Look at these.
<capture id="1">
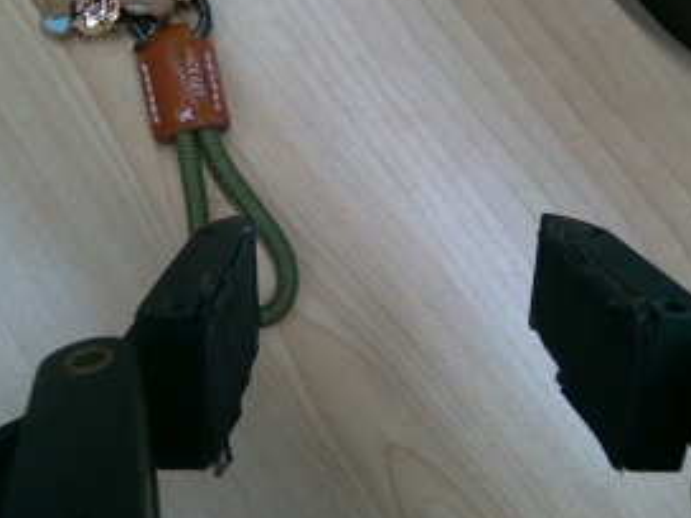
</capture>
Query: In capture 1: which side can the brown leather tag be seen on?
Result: left
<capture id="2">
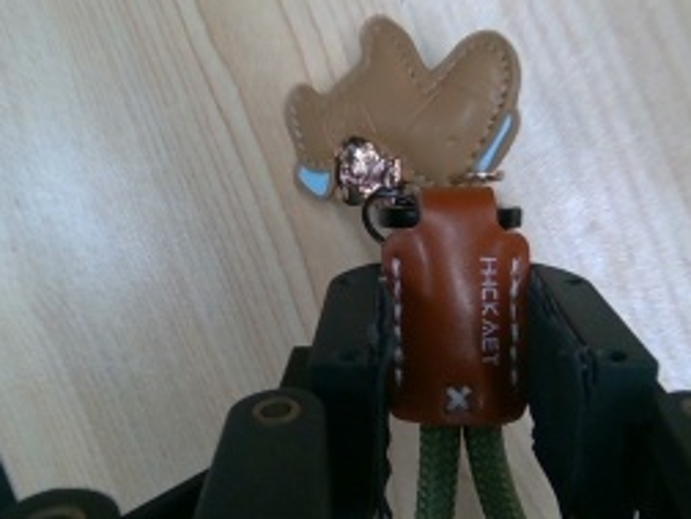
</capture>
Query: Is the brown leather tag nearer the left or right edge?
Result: right
